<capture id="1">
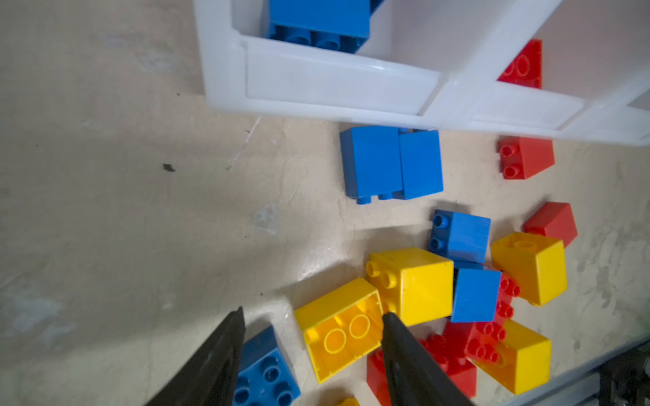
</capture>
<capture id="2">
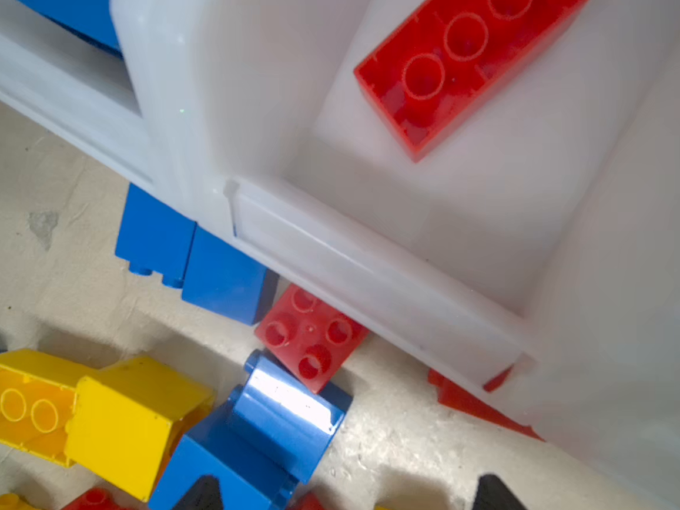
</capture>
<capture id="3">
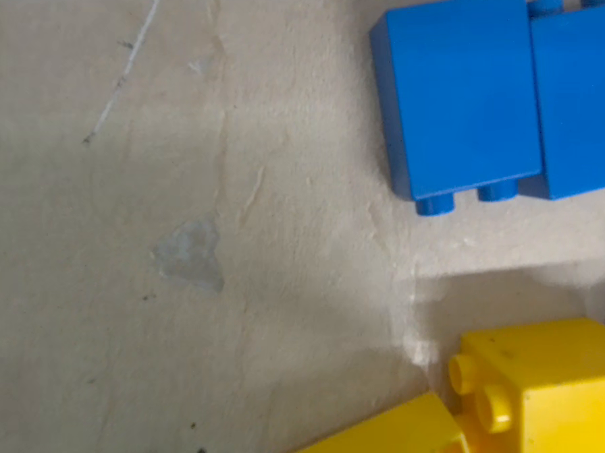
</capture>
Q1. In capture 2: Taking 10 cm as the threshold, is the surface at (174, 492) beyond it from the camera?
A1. Yes

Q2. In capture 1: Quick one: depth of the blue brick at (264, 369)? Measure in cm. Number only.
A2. 11.3

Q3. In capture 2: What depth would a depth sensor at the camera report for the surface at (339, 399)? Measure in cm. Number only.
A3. 15.3

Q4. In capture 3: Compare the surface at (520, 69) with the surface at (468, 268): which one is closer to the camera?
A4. surface at (520, 69)

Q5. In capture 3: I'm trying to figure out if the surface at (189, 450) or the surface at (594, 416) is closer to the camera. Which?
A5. surface at (594, 416)

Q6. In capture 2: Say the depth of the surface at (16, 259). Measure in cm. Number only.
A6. 19.4

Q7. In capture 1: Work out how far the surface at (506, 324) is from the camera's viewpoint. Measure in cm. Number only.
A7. 19.1

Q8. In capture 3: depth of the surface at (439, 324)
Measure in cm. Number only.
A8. 12.0

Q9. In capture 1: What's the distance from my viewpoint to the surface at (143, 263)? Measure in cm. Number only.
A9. 11.4

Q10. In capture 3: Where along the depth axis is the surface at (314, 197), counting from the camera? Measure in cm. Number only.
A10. 11.4

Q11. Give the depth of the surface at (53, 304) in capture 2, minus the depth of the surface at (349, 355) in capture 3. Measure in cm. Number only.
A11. 7.0

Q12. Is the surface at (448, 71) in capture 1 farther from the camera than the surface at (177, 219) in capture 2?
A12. No

